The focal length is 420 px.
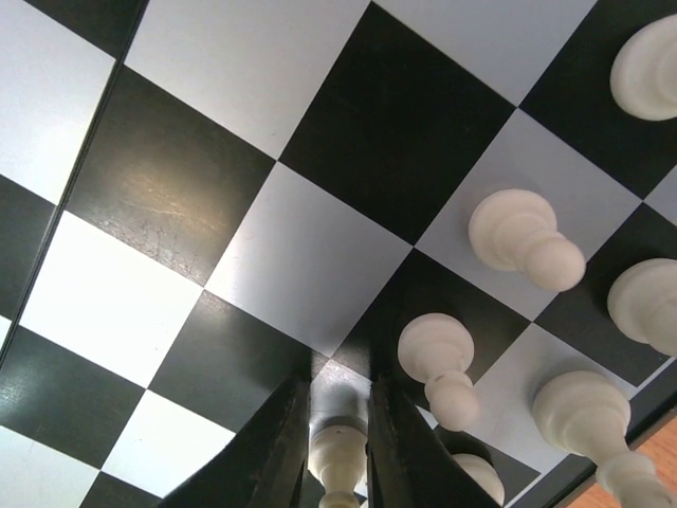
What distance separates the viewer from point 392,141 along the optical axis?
76 millimetres

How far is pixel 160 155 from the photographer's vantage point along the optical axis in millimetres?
78

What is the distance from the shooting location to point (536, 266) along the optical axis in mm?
62

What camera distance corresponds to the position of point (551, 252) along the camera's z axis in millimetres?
61

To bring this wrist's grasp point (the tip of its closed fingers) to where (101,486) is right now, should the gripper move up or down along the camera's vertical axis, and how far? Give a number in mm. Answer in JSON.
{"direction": "down", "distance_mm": 28}

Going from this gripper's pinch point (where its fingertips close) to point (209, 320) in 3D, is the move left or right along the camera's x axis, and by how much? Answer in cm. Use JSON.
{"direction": "left", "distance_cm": 2.9}

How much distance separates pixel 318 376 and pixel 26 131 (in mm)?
76

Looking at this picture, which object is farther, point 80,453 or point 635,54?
point 80,453

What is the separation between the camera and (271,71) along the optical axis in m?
0.073

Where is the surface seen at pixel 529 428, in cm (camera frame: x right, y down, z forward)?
(4.6, 4.2, 9.9)

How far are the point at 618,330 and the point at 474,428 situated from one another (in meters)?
0.039

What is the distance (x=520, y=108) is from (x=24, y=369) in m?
0.121

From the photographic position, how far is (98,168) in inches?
3.12

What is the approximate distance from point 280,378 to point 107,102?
0.066m

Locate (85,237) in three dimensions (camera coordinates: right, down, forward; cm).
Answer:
(-5.2, -0.3, 8.4)

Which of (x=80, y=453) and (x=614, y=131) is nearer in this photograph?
(x=614, y=131)

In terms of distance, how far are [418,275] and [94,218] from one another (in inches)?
2.62

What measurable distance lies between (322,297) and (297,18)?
0.052m

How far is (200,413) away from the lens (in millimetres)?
99

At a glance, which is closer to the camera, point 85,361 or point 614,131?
point 614,131

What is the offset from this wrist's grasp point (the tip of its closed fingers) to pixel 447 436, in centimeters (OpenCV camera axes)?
(2.5, 1.1, 0.5)

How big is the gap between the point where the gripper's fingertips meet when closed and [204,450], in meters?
0.039

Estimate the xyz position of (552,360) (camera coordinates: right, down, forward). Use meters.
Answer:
(0.048, 0.024, 0.092)

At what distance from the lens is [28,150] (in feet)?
0.257

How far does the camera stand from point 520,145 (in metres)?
0.076
